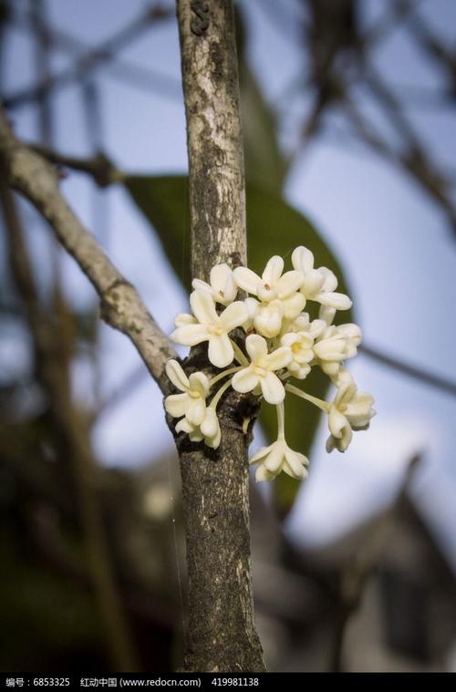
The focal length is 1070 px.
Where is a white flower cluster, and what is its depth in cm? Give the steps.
Position in the image: (269, 353)
Opposite edges: (249, 269), (295, 477)
Size in the image = sqrt((295 - 249)**2 + (477 - 269)**2) = 213 px
Actual size ~ 2.2 cm
Distance = focal length * actual size / size in the image = 1070 * 2.2 / 213 = 11.1 cm
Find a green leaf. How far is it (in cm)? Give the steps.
Position in the image: (260, 244)
Opposite edges: (183, 176), (298, 488)
Size in the image = sqrt((298 - 183)**2 + (488 - 176)**2) = 333 px
Actual size ~ 5.3 cm
Distance = focal length * actual size / size in the image = 1070 * 5.3 / 333 = 17.0 cm
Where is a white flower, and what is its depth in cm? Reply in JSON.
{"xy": [347, 413], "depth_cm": 11.5}
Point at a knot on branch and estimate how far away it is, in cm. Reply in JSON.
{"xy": [121, 307], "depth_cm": 11.9}
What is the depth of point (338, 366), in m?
0.114
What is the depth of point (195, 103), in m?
0.112
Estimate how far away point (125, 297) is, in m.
0.120
